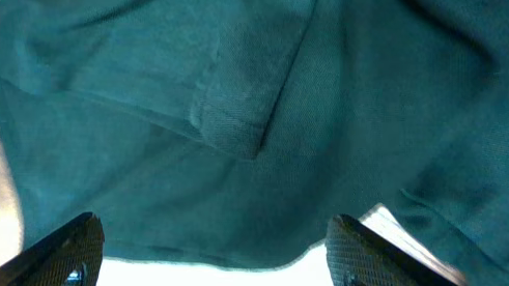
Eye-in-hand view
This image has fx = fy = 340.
How far forward is the cloth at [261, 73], measured from the fingertips along where the gripper points?
Answer:
4.2 inches.
Horizontally speaking, is the cloth right of the tool tip? (yes/no)
Answer:
Yes.
To have my jaws aim straight at the cloth, which way in my camera view: up or down?
Answer:
Up.
